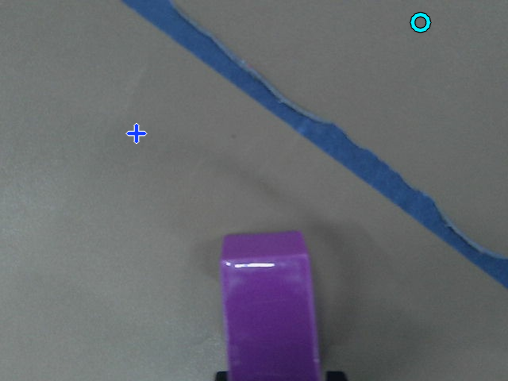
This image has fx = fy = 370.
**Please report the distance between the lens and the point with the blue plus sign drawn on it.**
The point with the blue plus sign drawn on it lies at roughly 5.2 inches from the camera.

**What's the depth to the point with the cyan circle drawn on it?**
The image puts the point with the cyan circle drawn on it at a depth of 4.7 inches.

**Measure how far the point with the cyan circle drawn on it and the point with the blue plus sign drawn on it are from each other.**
The vector from the point with the cyan circle drawn on it to the point with the blue plus sign drawn on it has a length of 4.0 inches.

